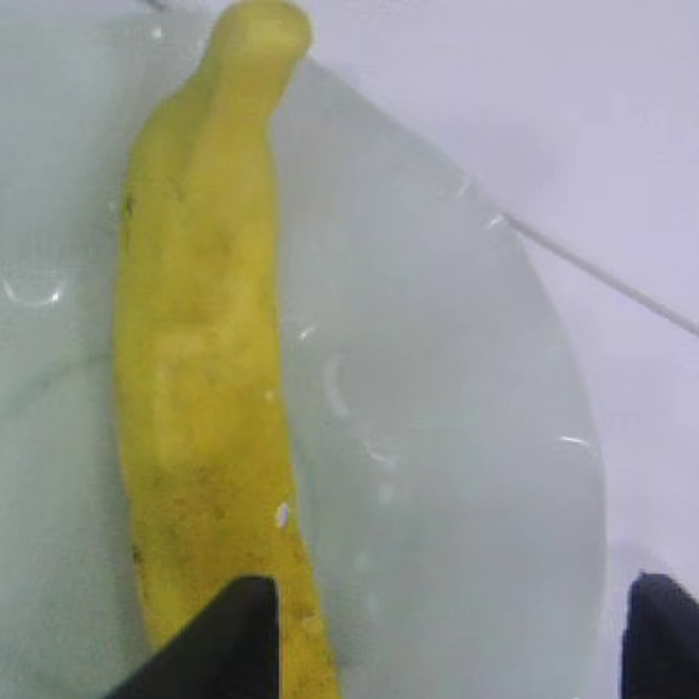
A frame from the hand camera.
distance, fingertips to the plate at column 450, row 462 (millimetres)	140
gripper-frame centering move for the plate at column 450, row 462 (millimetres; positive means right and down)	1, 36
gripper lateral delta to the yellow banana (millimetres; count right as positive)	-57
